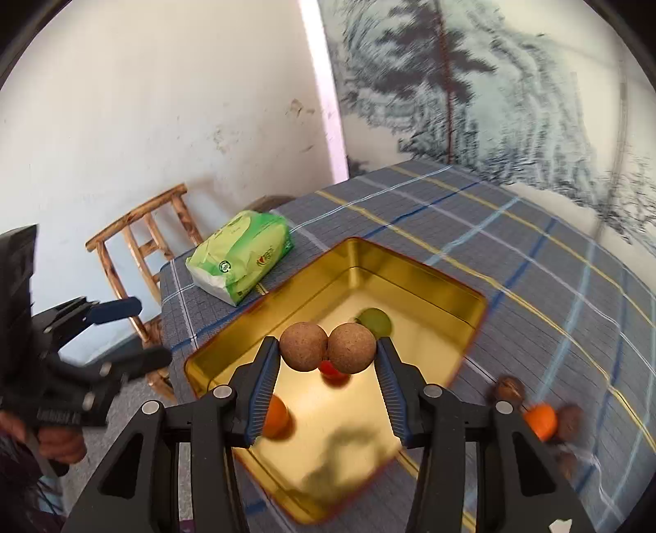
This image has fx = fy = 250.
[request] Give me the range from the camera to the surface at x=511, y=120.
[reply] about 40.7 cm
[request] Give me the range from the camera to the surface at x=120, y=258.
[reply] about 73.6 cm
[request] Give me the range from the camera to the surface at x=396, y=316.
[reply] about 26.2 cm
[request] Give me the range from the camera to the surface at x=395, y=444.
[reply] about 16.7 cm
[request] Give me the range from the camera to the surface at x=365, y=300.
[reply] about 28.5 cm
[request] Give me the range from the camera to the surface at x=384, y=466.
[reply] about 15.5 cm
